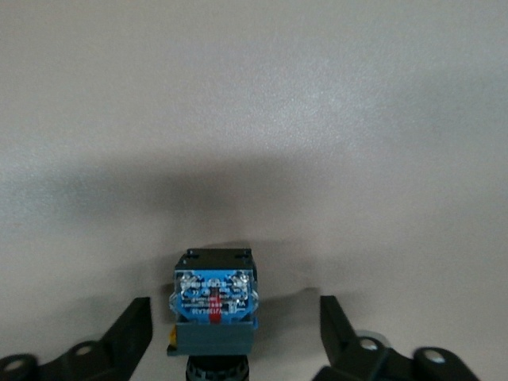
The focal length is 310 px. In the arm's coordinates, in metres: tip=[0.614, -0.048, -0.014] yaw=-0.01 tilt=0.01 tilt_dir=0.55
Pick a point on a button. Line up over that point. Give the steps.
Button: at (214, 305)
Spot straight below the gripper: (235, 303)
Error right in the picture ≈ -0.007 m
Error up in the picture ≈ 0.016 m
Picture right, in the arm's axes = (cos(yaw), sin(yaw)) = (cos(-0.01), sin(-0.01)) = (1.000, -0.010)
Picture up, in the arm's axes = (-sin(yaw), cos(yaw)) = (0.010, 1.000)
Move = error right × picture right + error up × picture up = -0.007 × (1.000, -0.010) + 0.016 × (0.010, 1.000) = (-0.007, 0.016) m
Goal = tip + move = (0.614, -0.048) + (-0.007, 0.016) = (0.607, -0.032) m
Length of the move = √((-0.007)² + 0.016²) = 0.017 m
Lined up before moving (within 0.02 m)? 0.017 < 0.02, so yes
